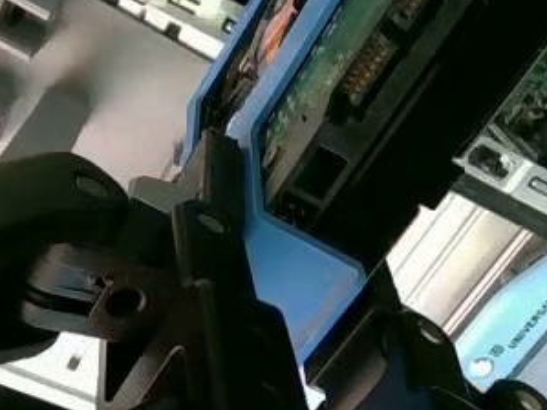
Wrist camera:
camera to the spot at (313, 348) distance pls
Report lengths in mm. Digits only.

143

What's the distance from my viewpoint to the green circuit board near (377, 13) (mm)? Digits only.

132

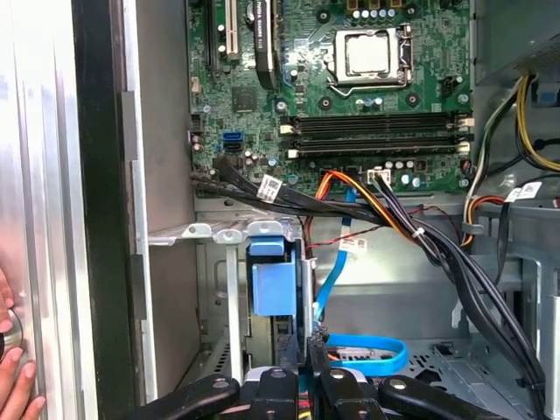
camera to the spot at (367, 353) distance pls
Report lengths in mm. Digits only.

310

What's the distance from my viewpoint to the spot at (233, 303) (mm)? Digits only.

176

